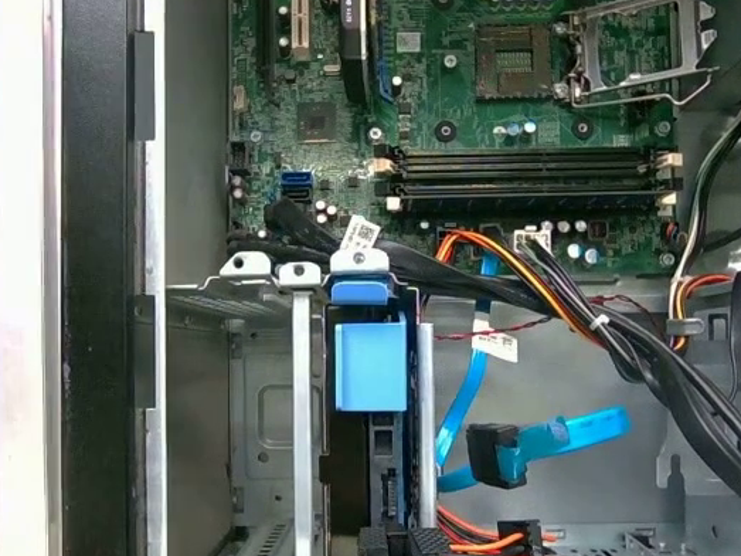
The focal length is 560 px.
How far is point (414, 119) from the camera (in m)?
0.309
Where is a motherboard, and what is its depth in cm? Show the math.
Pixel: (414, 111)
Endpoints: (231, 133), (673, 133)
Size in pixels = 673 - 231 = 442 px
Actual size ≈ 24.2 cm
Distance = focal length * actual size / size in pixels = 560 * 24.2 / 442 = 30.7 cm
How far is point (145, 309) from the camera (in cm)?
15.8
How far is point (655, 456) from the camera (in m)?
0.317
